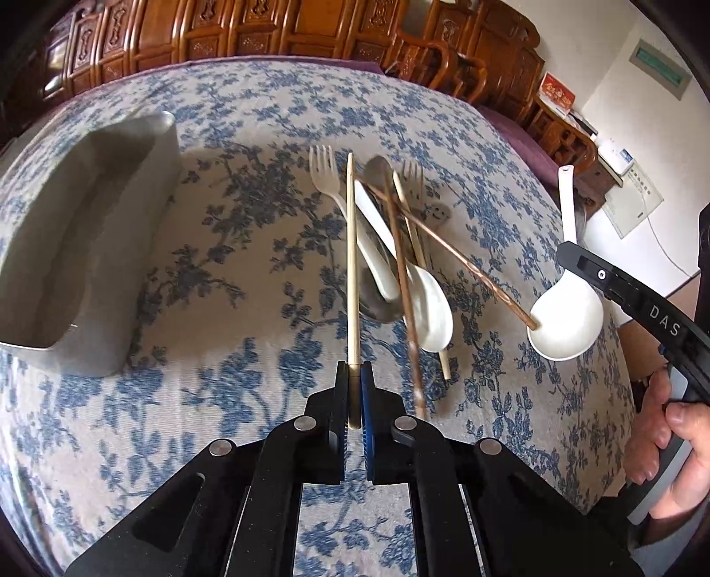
- Report the depth value at pixel (227, 288).
- 15.6cm
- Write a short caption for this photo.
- A black gripper holds a pale chopstick above a pile of forks, spoons and other chopsticks on a table.
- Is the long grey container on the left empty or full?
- Empty
- How much distance separates the camera from pixel (217, 268)?
- 15.9cm
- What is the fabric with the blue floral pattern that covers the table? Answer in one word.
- Tablecloth
- Are the camera and the pale chopstick at pixel (352, 266) more than 24cm apart? Return a boolean.
- false
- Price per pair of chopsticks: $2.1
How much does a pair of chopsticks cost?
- A pair of chopsticks costs $2.1.
